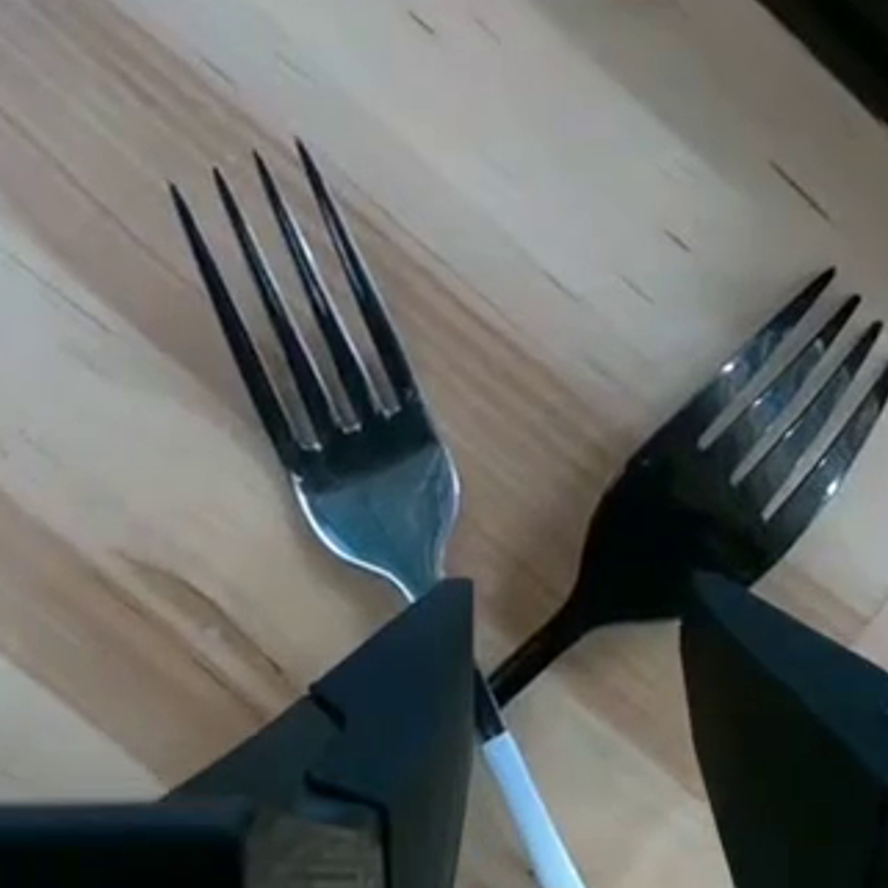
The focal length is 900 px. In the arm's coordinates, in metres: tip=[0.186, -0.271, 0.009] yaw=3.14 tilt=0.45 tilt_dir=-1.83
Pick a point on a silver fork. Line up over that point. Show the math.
Silver fork: at (363, 457)
Where the gripper would land: (551, 597)
Offset right in the image ≈ -0.027 m
Offset up in the image ≈ 0.021 m
Image right, in the arm's axes = (cos(yaw), sin(yaw)) = (cos(3.14), sin(3.14)) = (-1.000, 0.002)
Image up, in the arm's axes = (-sin(yaw), cos(yaw)) = (-0.002, -1.000)
Move = offset right · image right + offset up · image up = -0.027 · (-1.000, 0.002) + 0.021 · (-0.002, -1.000) = (0.027, -0.021) m
New position = tip + move = (0.186, -0.271) + (0.027, -0.021) = (0.213, -0.292) m
Distance to move = √(0.027² + (-0.021)²) = 0.034 m
Lined up already (within 0.02 m)? 0.034 ≥ 0.02, so no
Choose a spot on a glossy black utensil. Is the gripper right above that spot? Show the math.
Glossy black utensil: at (684, 518)
Where the gripper would land: (551, 597)
Offset right in the image ≈ 0.019 m
Offset up in the image ≈ 0.012 m
Image right, in the arm's axes = (cos(yaw), sin(yaw)) = (cos(3.14), sin(3.14)) = (-1.000, 0.002)
Image up, in the arm's axes = (-sin(yaw), cos(yaw)) = (-0.002, -1.000)
Move = offset right · image right + offset up · image up = 0.019 · (-1.000, 0.002) + 0.012 · (-0.002, -1.000) = (-0.019, -0.012) m
New position = tip + move = (0.186, -0.271) + (-0.019, -0.012) = (0.167, -0.283) m
Distance to move = √((-0.019)² + (-0.012)²) = 0.022 m
Lined up (within 0.02 m)? 0.022 ≥ 0.02, so no
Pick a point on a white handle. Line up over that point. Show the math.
White handle: at (529, 817)
Where the gripper would land: (551, 597)
Offset right in the image ≈ -0.003 m
Offset up in the image ≈ -0.030 m
Image right, in the arm's axes = (cos(yaw), sin(yaw)) = (cos(3.14), sin(3.14)) = (-1.000, 0.002)
Image up, in the arm's axes = (-sin(yaw), cos(yaw)) = (-0.002, -1.000)
Move = offset right · image right + offset up · image up = -0.003 · (-1.000, 0.002) + (-0.030) · (-0.002, -1.000) = (0.003, 0.030) m
New position = tip + move = (0.186, -0.271) + (0.003, 0.030) = (0.189, -0.241) m
Distance to move = √(0.003² + 0.030²) = 0.030 m
Lined up already (within 0.02 m)? 0.030 ≥ 0.02, so no
